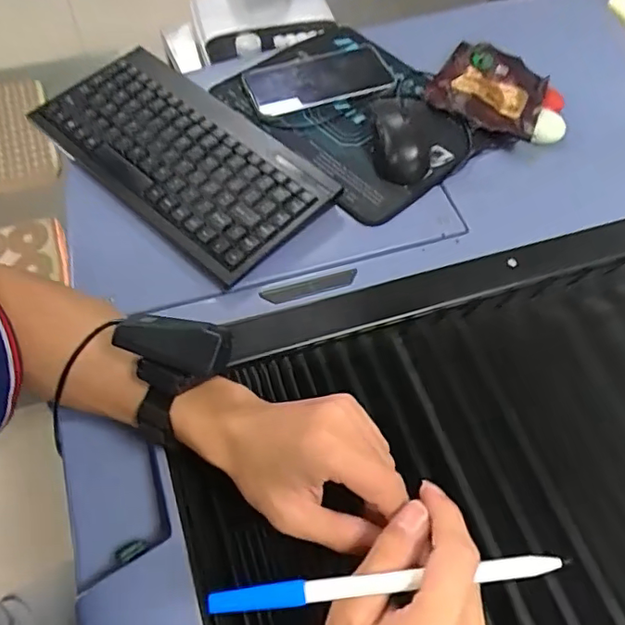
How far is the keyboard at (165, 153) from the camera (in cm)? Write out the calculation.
Edge pixels: (88, 75), (288, 240)
Real size ≈ 24.8 cm
Apparent size = sqrt((288 - 88)^2 + (240 - 75)^2) = 259 px
Focal length ≈ 570 px
Depth = focal length * real size / apparent size = 570 * 24.8 / 259 = 54.6 cm
